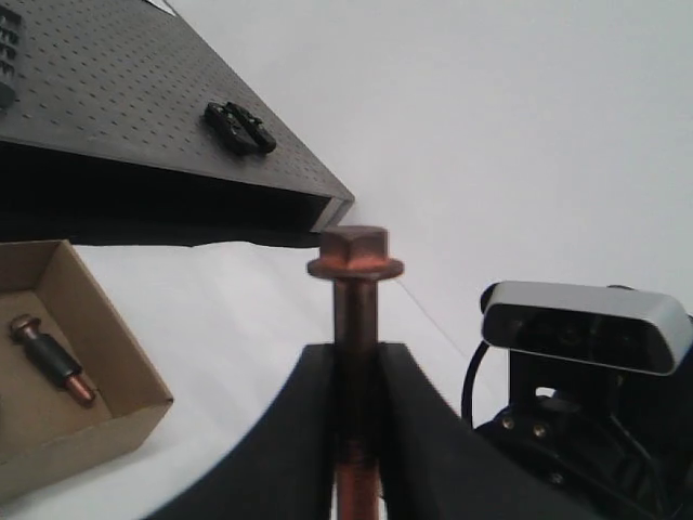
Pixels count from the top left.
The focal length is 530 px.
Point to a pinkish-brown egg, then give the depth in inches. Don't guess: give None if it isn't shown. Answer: None
